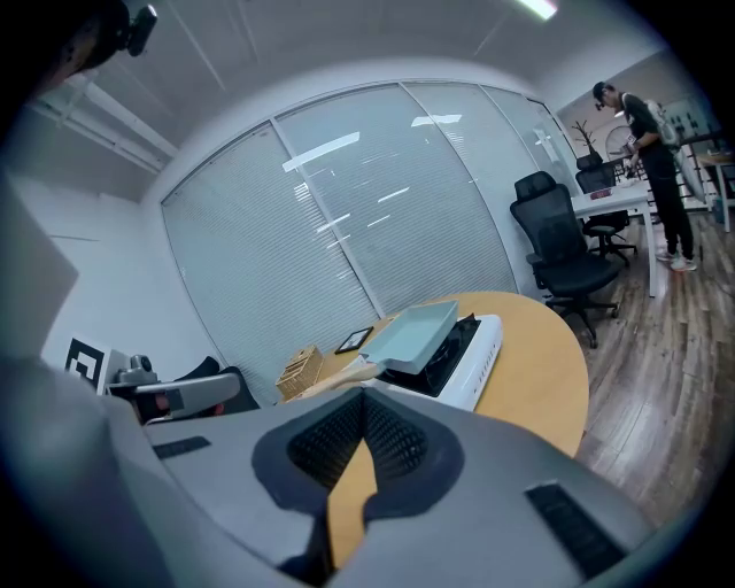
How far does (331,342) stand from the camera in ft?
3.261

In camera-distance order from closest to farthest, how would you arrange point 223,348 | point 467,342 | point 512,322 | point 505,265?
point 467,342 < point 512,322 < point 223,348 < point 505,265

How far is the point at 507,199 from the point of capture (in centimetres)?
103.4

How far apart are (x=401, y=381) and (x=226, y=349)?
1175mm

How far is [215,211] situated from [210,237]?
0.166m

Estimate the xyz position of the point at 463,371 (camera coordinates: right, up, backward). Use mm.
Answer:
(151, -119, -241)

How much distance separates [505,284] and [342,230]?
121.8 cm

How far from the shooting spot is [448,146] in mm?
947

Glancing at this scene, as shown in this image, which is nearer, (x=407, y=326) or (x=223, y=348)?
(x=407, y=326)

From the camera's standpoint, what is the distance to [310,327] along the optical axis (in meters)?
0.972

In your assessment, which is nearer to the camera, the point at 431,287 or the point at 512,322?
the point at 512,322

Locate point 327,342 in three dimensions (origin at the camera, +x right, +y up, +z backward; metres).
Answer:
(-0.234, -0.275, -0.992)

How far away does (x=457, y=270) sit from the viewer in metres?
1.040

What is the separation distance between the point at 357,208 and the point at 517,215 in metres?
1.190

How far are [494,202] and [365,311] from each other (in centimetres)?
123.1

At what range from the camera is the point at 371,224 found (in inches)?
37.60

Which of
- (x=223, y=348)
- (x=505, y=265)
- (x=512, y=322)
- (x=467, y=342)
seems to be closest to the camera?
(x=467, y=342)

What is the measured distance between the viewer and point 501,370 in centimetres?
26.9

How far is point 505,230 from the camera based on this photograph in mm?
1055

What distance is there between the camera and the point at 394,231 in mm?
972

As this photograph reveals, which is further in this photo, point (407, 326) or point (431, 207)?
point (431, 207)

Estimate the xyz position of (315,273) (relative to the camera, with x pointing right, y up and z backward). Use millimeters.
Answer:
(-294, 126, -948)

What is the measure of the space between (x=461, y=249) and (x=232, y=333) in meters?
1.553
